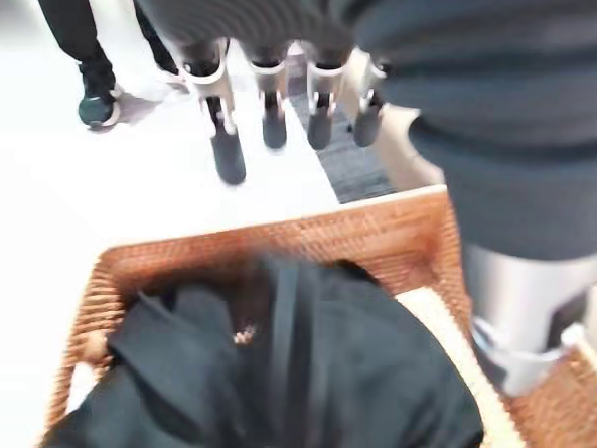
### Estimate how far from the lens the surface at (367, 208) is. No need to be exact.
around 31 cm

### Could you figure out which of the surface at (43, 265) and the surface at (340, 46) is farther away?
the surface at (43, 265)

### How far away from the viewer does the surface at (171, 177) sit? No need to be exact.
around 79 cm

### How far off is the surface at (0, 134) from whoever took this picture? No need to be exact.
around 88 cm

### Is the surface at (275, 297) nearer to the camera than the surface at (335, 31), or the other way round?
the surface at (335, 31)

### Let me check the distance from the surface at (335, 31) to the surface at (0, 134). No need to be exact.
around 116 cm

